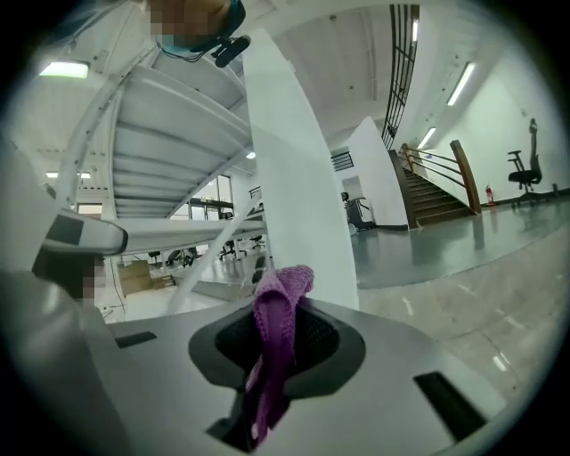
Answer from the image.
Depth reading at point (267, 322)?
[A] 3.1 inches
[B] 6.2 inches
A
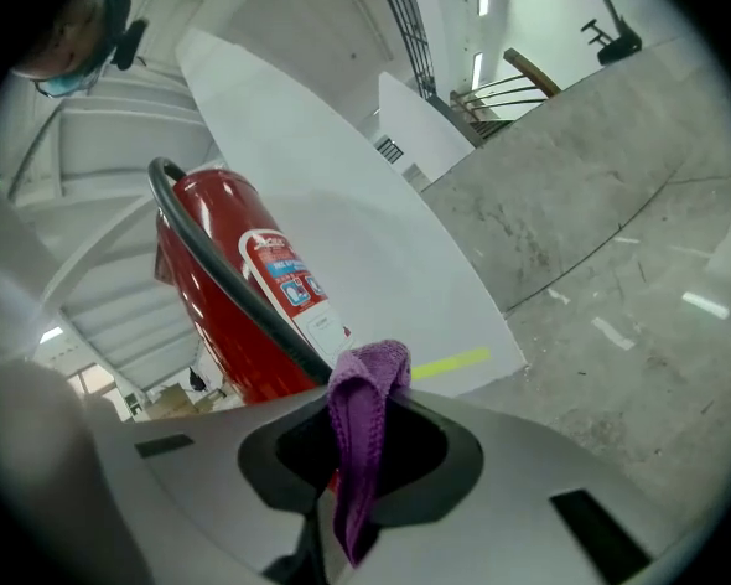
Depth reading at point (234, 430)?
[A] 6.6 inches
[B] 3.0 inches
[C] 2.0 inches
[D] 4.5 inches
C
